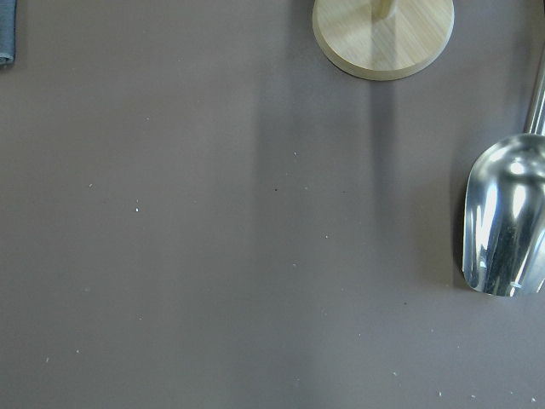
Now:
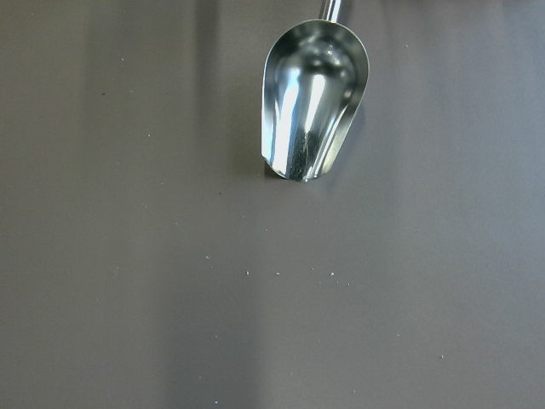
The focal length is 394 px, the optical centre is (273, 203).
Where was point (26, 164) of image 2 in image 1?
[197, 261]
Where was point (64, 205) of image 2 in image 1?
[238, 307]
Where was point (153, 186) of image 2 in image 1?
[333, 291]
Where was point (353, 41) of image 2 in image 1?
out of view
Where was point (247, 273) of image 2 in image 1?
[439, 393]
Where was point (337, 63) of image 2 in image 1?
[540, 174]
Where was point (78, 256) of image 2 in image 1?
[255, 363]
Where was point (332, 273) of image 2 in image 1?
[533, 399]
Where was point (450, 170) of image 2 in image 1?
out of view
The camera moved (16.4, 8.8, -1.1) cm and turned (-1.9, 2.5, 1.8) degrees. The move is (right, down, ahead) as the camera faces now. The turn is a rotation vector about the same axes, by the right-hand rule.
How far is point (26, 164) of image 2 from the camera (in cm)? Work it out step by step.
In image 1: (197, 261)
Lens distortion: small
Without the rotation = (197, 261) rotated by (1.9, -2.5, -1.8) degrees = (181, 251)
Parallax in x = 181 - 26 = 155 px
Pixels from centre = 181 - 273 = -92 px
Depth = (focal length * move right - pixels from centre * move ahead) / parallax = (394 * 16.4 - (-92) * (-1.1)) / 155 = (6461.6 - 101.2) / 155 = 6360.4 / 155 = 41.0 cm
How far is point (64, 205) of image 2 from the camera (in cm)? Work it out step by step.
In image 1: (238, 307)
Lens distortion: small
Without the rotation = (238, 307) rotated by (1.9, -2.5, -1.8) degrees = (224, 295)
Parallax in x = 224 - 64 = 160 px
Pixels from centre = 224 - 273 = -49 px
Depth = (focal length * move right - pixels from centre * move ahead) / parallax = (394 * 16.4 - (-49) * (-1.1)) / 160 = (6461.6 - 53.9) / 160 = 6407.7 / 160 = 40.0 cm
